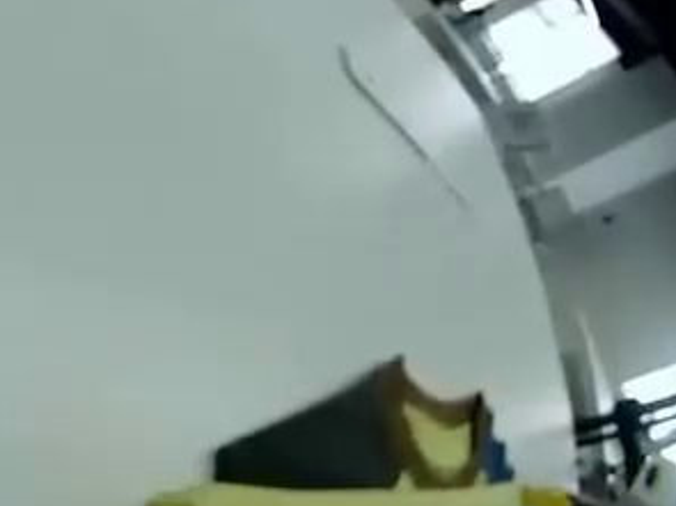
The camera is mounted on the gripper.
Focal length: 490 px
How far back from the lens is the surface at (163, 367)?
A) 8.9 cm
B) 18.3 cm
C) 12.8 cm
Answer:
C
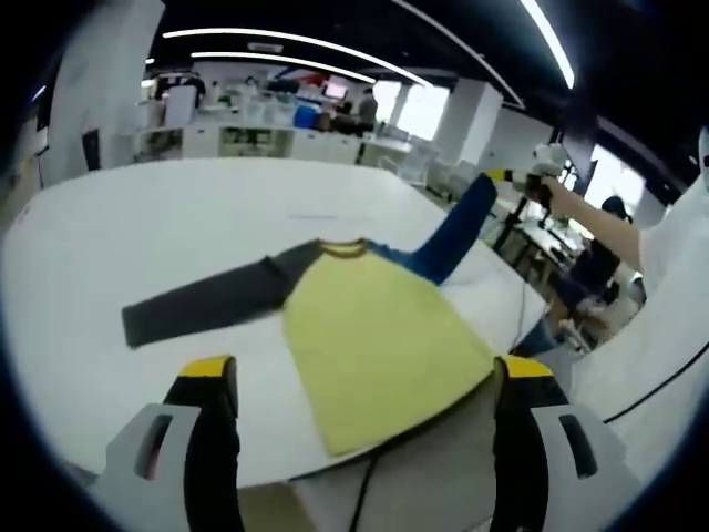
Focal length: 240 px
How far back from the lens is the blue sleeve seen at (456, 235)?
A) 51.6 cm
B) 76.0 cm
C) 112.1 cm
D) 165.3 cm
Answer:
A
